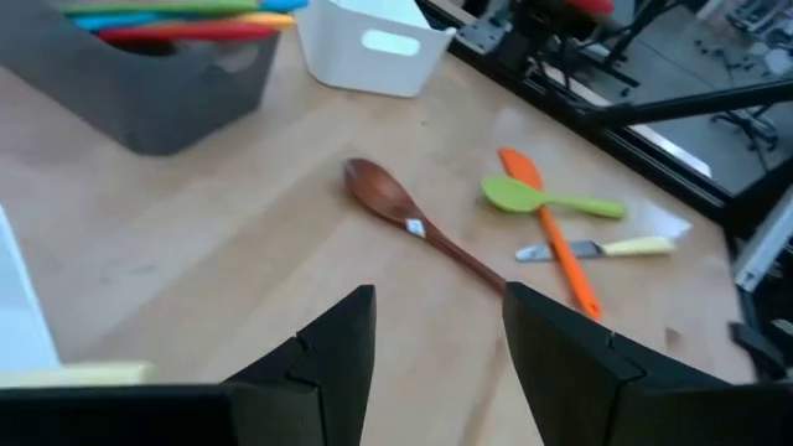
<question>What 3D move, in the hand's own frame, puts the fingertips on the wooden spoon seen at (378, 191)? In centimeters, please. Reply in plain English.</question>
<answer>In the end effector's own frame, reaching the wooden spoon seen at (378, 191) takes a move of 2.8 centimeters left, 2.6 centimeters down and 21.1 centimeters forward.</answer>
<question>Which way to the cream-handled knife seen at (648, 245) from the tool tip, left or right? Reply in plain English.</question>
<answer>The lateral correction needed for the cream-handled knife seen at (648, 245) is to the right.</answer>
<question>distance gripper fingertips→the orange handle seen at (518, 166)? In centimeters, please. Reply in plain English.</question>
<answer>The straight-line distance between the gripper tips and the orange handle seen at (518, 166) is 35.1 centimeters.</answer>
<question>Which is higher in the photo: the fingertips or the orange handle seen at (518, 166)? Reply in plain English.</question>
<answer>The orange handle seen at (518, 166) is higher in the photo.</answer>
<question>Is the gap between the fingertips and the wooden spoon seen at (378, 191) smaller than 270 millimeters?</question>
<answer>Yes</answer>
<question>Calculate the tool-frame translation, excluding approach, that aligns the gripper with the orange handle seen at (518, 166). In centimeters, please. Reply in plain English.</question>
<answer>Aligning the claw with the orange handle seen at (518, 166) in the tool frame takes 11.6 centimeters right and 3.0 centimeters down.</answer>
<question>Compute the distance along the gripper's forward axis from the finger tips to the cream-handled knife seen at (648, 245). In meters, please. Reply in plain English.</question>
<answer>The cream-handled knife seen at (648, 245) lies ahead of the gripper tips, along the gripper axis, by 0.283 meters.</answer>
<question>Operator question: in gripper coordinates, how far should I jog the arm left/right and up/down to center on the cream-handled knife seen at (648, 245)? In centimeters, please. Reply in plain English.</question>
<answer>Aligning the claw with the cream-handled knife seen at (648, 245) in gripper coordinates takes 24.5 centimeters right and 10.2 centimeters down.</answer>
